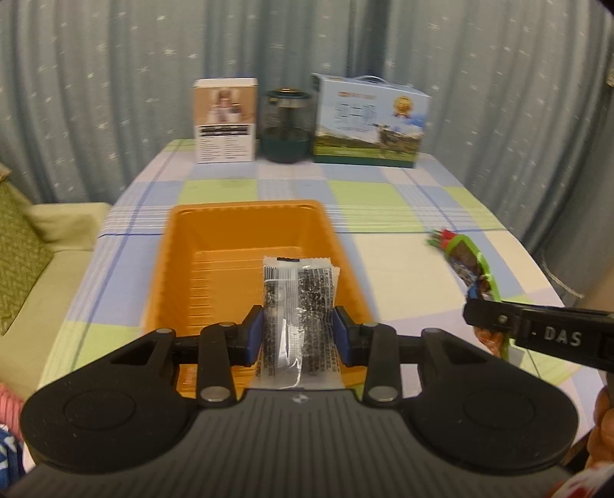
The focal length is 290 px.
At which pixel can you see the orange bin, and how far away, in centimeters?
(246, 215), 39.2 centimeters

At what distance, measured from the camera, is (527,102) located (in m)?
0.775

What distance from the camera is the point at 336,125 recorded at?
0.615 m

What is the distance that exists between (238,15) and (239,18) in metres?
0.011

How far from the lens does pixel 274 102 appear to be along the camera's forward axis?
0.564m

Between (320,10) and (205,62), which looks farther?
(205,62)

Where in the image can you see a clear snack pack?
(297, 307)

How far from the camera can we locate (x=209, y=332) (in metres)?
0.094

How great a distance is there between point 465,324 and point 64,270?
1.110 m

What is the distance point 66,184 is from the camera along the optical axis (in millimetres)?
816

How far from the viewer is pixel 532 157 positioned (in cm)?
89.6

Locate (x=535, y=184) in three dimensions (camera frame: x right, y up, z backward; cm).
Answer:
(104.8, 25.9, -93.5)

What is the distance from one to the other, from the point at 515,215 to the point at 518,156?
28.4 centimetres

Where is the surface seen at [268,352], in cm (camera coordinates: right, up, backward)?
(-1.6, -5.5, -13.7)

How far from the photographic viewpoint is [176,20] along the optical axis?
55.4cm

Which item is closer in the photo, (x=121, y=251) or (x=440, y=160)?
(x=121, y=251)

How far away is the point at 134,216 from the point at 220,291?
24.4 centimetres

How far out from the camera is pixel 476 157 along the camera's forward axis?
96.7cm
